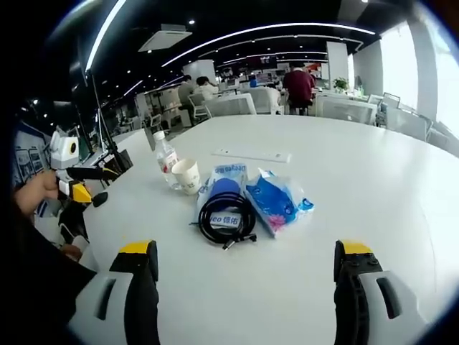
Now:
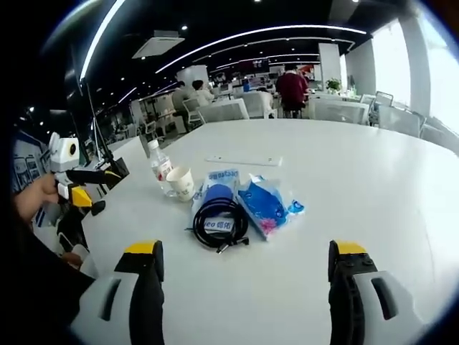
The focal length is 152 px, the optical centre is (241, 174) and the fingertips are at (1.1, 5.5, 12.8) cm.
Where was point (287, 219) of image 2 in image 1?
[296, 216]
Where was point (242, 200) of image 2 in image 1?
[250, 195]
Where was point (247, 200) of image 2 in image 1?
[255, 195]
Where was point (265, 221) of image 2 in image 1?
[273, 218]
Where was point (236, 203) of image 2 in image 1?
[243, 197]
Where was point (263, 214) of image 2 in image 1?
[272, 210]
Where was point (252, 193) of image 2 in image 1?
[260, 189]
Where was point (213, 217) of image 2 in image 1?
[219, 212]
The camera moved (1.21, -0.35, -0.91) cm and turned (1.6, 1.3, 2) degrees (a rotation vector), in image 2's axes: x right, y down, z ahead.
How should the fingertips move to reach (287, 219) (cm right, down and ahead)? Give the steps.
Same point in image 1: (296, 216)
Lens distortion: small
Without the rotation = (296, 216) rotated by (-1.6, -1.3, -2) degrees = (294, 218)
Shift in x = 294 − 287 = 7 px, too small to triangulate
Depth by eye ≈ 27.7 cm
Right of the camera ≈ 8.8 cm
Down from the camera ≈ 8.8 cm
Offset = (right, down, depth) − fingertips = (8.8, 8.8, 27.7) − (1.1, 5.5, 12.8) = (7.7, 3.3, 14.9) cm
Between the fingers? no
